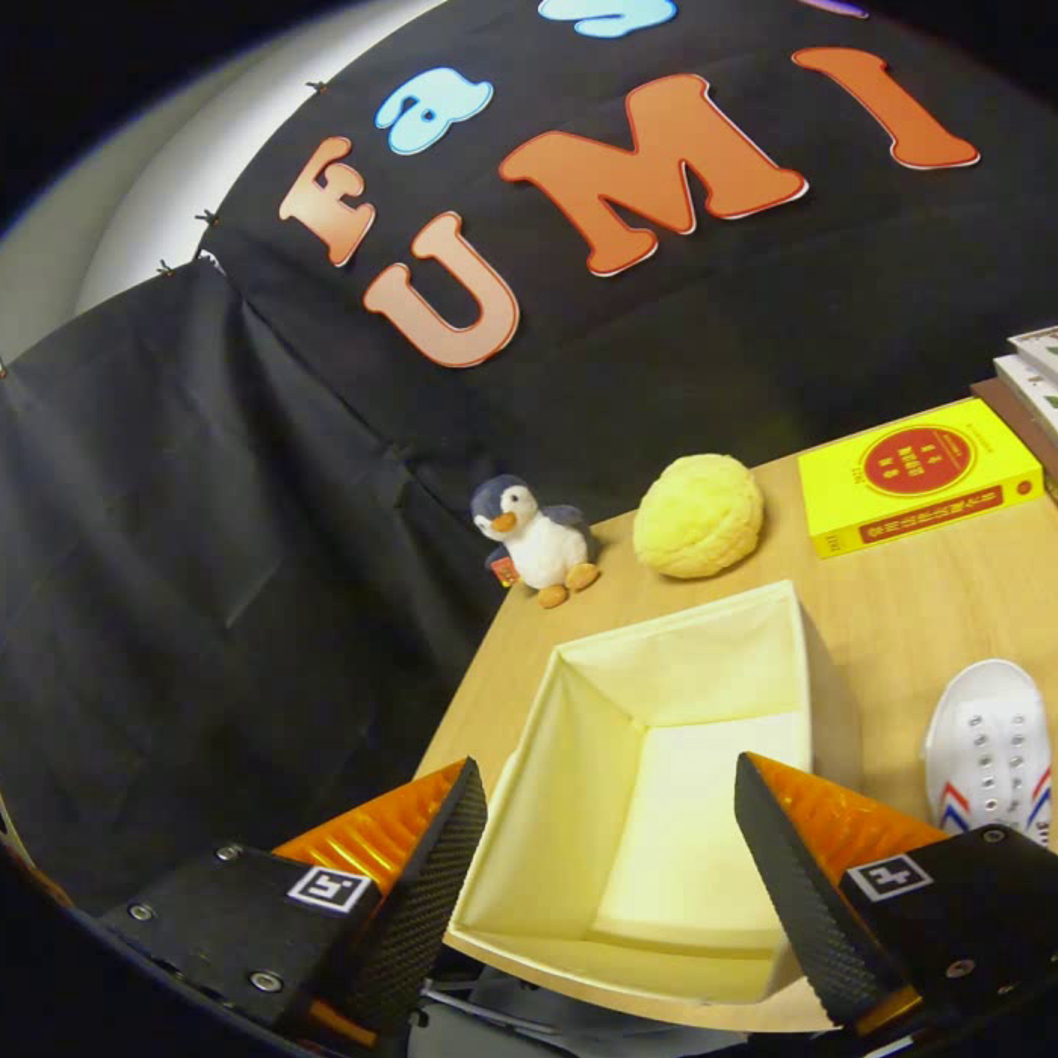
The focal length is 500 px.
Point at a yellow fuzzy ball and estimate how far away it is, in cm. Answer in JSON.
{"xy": [697, 523], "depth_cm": 51.9}
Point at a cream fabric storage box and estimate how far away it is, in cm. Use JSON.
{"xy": [617, 897], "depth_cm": 29.2}
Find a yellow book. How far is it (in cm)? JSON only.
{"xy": [939, 466], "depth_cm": 41.8}
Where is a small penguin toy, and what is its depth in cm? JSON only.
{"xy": [543, 534], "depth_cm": 68.3}
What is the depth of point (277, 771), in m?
0.711
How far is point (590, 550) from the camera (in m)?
0.743
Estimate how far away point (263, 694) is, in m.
0.742
